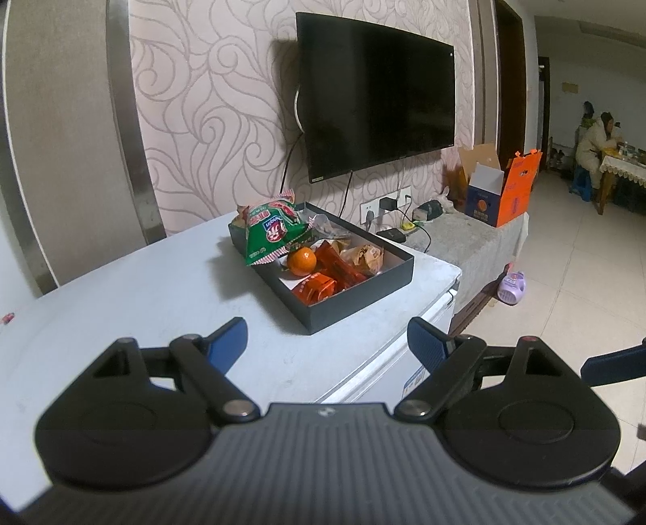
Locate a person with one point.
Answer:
[594,137]

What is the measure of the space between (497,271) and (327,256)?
1298 millimetres

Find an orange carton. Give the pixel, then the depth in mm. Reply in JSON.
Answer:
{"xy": [504, 190], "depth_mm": 1195}

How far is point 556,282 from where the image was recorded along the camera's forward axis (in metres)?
1.562

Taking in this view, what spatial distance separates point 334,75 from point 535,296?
5.401 feet

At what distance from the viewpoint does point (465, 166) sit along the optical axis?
1.357 meters

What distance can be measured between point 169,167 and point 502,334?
156.7 cm

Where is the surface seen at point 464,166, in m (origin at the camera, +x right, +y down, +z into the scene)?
(0.693, -0.426, 1.352)

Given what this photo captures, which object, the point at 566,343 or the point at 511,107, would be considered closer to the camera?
the point at 566,343

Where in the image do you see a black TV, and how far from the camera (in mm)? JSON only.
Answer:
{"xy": [375, 97], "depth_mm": 910}

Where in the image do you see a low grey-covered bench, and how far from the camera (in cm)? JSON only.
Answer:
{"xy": [476, 238], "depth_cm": 120.7}

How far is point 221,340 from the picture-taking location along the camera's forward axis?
0.103m

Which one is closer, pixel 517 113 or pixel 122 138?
pixel 122 138

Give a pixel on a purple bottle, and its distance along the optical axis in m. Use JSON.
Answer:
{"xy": [512, 287], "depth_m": 1.455}

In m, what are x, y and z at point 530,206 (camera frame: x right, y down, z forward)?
(2.215, -0.484, 2.676)

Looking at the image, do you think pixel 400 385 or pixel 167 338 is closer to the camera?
pixel 167 338

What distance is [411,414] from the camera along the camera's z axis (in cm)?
5.7

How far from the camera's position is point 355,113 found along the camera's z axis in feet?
2.901

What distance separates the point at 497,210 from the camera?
1.251 metres

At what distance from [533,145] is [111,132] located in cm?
388.1

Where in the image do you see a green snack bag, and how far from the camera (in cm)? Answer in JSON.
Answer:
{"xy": [272, 234], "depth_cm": 36.6}

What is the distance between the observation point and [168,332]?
1.111ft

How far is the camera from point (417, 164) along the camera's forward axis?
1.309 m
